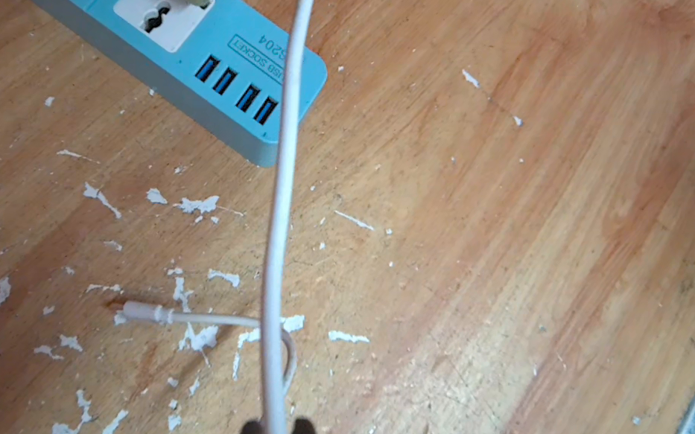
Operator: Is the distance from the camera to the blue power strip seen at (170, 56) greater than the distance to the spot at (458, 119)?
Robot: no
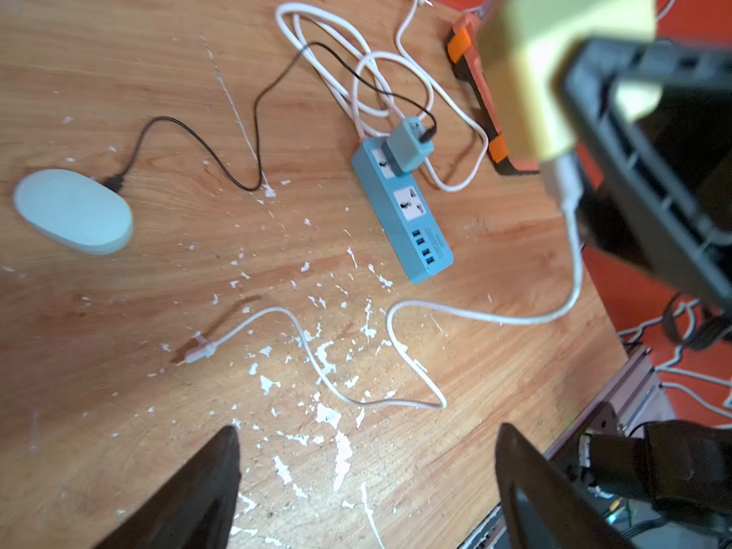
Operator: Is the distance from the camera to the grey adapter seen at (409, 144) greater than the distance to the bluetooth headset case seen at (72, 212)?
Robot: yes
